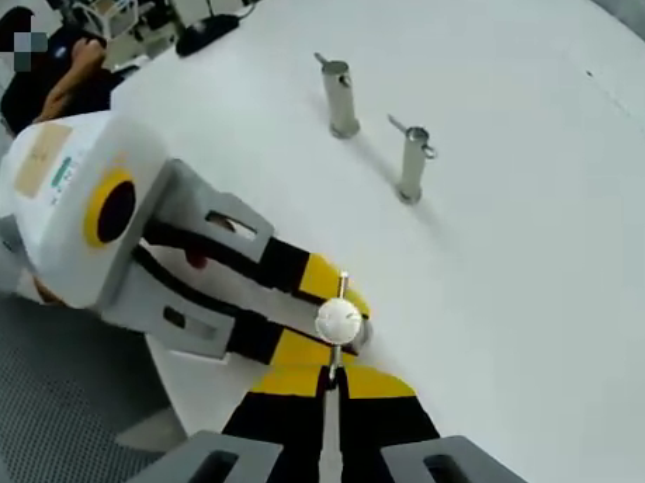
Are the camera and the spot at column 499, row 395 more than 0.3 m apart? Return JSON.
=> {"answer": false}
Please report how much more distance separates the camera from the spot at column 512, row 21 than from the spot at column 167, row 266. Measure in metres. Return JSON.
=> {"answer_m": 0.071}
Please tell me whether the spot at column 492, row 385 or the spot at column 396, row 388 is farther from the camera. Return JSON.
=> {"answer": "spot at column 492, row 385"}
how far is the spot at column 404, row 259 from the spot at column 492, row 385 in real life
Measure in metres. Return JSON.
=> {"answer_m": 0.101}
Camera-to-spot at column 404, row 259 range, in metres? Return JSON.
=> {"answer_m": 0.186}
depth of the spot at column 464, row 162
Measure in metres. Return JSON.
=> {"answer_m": 0.206}
